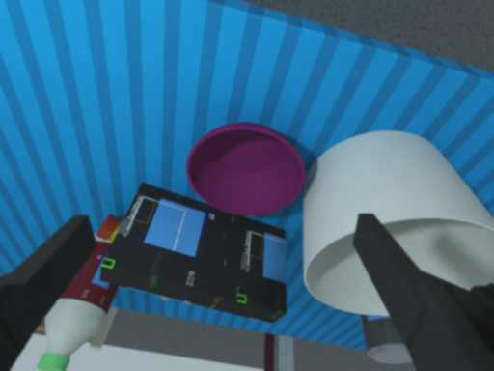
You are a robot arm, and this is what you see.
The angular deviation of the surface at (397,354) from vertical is 89°.
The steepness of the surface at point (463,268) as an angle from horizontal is 87°.
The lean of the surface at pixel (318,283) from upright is 2°.
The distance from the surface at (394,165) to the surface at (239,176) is 5.9 inches.
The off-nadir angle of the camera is 44°.
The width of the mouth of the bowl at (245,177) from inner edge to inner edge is 4.1 inches.
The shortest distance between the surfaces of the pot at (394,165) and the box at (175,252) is 1.7 inches.
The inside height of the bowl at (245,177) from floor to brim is 1.5 inches.
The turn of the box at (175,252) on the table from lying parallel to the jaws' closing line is 24°.
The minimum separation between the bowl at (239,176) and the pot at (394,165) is 0.4 inches.
